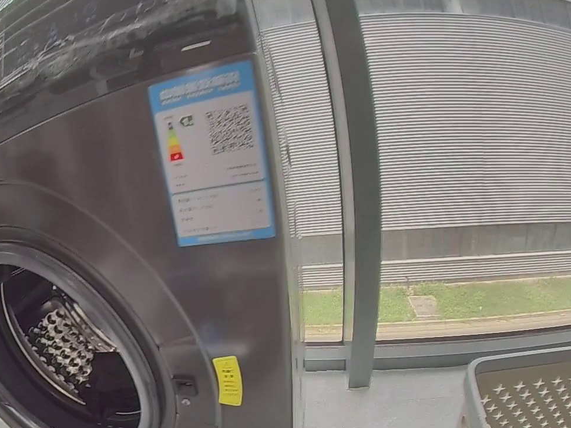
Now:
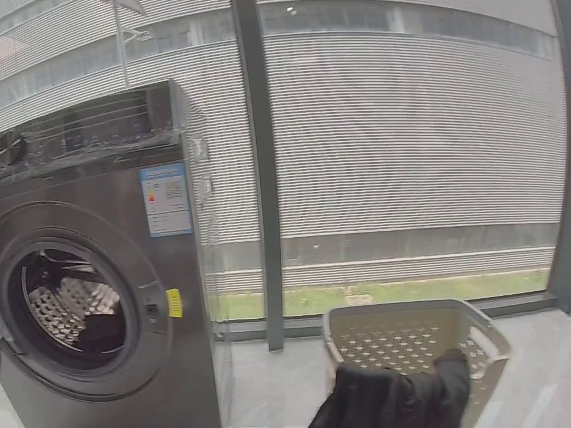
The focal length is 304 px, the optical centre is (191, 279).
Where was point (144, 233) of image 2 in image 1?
[167, 239]
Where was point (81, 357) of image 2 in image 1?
[88, 416]
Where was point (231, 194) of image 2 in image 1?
[308, 176]
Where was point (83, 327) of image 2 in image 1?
[90, 372]
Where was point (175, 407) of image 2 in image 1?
out of view
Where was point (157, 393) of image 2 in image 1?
out of view
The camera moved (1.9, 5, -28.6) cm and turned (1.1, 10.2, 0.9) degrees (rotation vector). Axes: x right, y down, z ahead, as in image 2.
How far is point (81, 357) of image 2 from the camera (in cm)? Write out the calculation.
Match in image 1: (88, 416)
Lens distortion: too large to triangulate
Depth by eye ≈ 70.6 cm
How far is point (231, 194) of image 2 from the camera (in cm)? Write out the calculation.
Match in image 1: (308, 176)
Lens distortion: too large to triangulate
Depth by eye ≈ 104.8 cm
